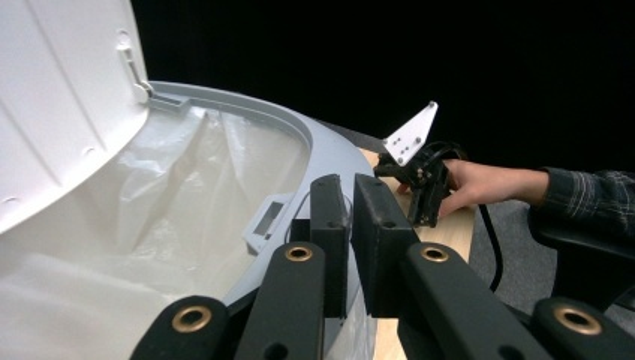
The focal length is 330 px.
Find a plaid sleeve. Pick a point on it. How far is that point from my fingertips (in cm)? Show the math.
Where the fingertips would meet: at (345, 201), depth ≈ 11.4 cm
Plaid sleeve: at (589, 198), depth ≈ 41.7 cm
Forward = object depth - fingertip depth = 41.7 - 11.4 = 30.3 cm
Right of the fingertips ≈ 34.2 cm
Down from the fingertips ≈ 1.6 cm
Straight-line distance = √(forward² + right² + down²) = √(30.3² + 34.2² + 1.6²) = 45.7 cm
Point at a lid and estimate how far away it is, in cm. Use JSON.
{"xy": [75, 89], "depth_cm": 17.3}
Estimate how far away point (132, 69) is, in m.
0.20
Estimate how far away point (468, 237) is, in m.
0.47
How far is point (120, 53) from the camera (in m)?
0.19
